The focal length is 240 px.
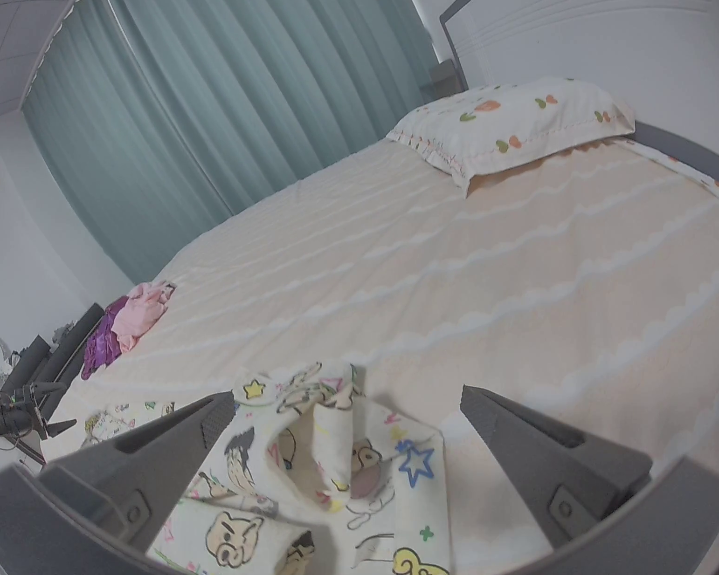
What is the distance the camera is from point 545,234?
8.50 inches

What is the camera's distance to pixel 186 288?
631 millimetres

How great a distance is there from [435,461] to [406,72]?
1671mm

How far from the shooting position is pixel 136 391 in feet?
1.045

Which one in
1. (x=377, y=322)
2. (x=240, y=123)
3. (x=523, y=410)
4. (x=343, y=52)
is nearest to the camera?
(x=523, y=410)

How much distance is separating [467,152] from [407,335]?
0.978 feet

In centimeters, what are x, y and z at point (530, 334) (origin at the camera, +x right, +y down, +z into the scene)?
(12.7, 3.5, 15.8)

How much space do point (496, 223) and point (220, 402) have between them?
307 millimetres

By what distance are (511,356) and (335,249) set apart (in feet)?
0.958

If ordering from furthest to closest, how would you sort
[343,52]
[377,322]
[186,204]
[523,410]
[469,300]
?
1. [186,204]
2. [343,52]
3. [377,322]
4. [469,300]
5. [523,410]

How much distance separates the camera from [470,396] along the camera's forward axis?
0.091 meters

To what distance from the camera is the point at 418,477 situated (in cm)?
11.8

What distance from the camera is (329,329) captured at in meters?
0.252

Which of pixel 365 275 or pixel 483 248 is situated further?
pixel 365 275

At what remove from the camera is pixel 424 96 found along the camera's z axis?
1169mm

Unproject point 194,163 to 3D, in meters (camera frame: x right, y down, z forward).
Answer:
(-1.117, -0.842, 1.299)

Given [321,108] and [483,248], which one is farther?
[321,108]

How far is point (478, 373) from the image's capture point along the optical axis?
0.514 feet

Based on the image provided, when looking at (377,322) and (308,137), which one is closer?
(377,322)

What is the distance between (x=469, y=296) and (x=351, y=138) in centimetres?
142.2

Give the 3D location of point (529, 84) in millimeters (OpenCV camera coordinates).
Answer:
(343, -387, 320)

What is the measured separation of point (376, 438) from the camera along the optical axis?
0.441 feet

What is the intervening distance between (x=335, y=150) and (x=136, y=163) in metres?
1.523
